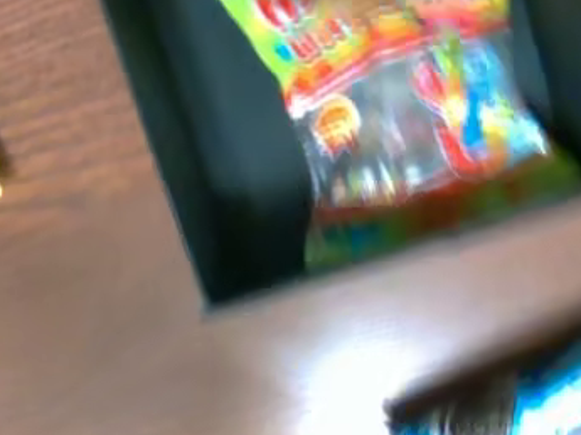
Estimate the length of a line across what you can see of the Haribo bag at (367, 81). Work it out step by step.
True size ≈ 11.6 cm
Edges: (287, 105), (504, 43)
Size in pixels = √((504 - 287)² + (105 - 43)²) = 226 px
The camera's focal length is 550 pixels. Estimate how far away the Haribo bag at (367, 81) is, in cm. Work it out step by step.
Depth = focal length · true size / size in pixels = 550 · 11.6 / 226 = 28.2 cm
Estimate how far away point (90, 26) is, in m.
0.312
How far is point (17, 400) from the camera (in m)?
0.362
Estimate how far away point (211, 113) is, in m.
0.311
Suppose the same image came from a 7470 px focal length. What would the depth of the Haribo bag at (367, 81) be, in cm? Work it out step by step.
Depth = focal length · true size / size in pixels = 7470 · 11.6 / 226 = 383.4 cm
